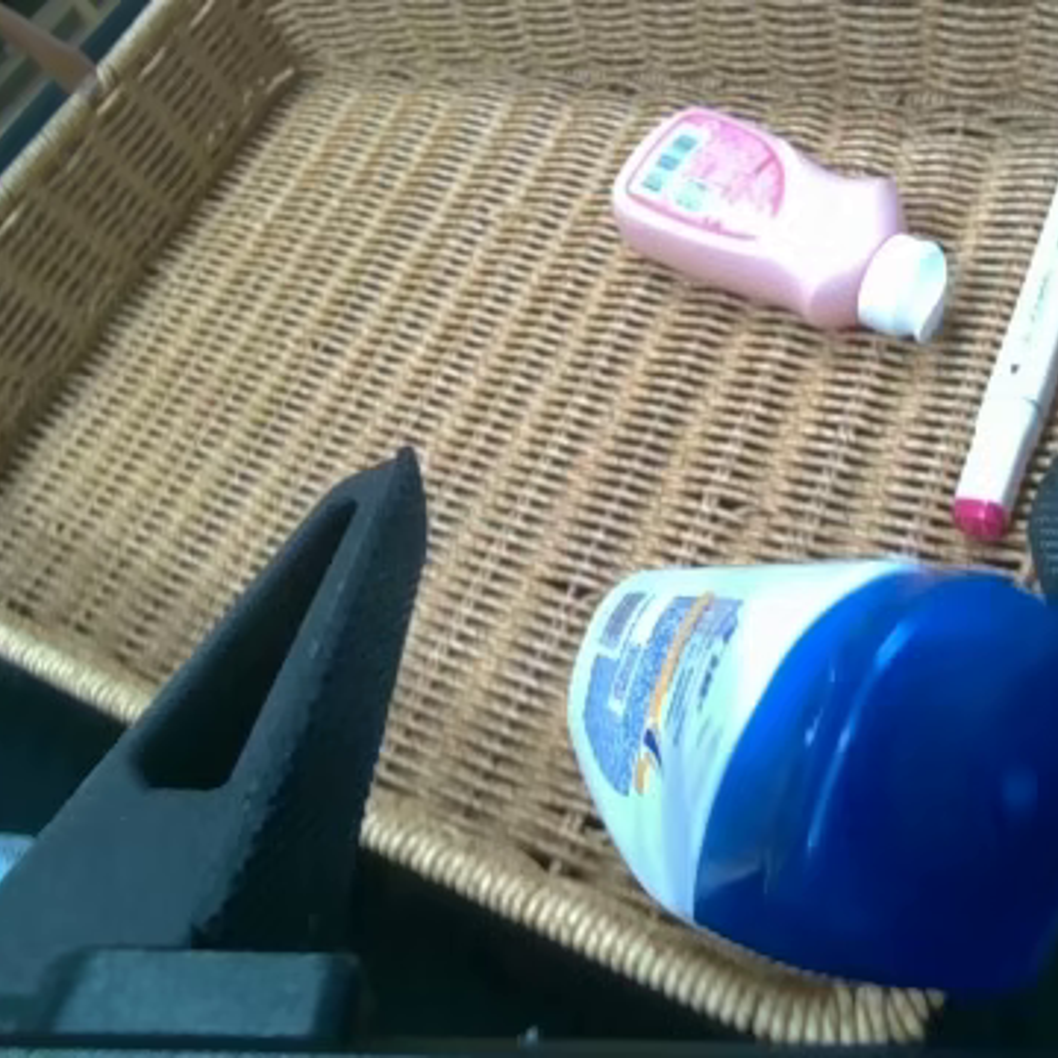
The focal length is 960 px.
- Looking at the pink bottle at (768, 239), how wide is it? I need it in m. Number only.
= 0.043
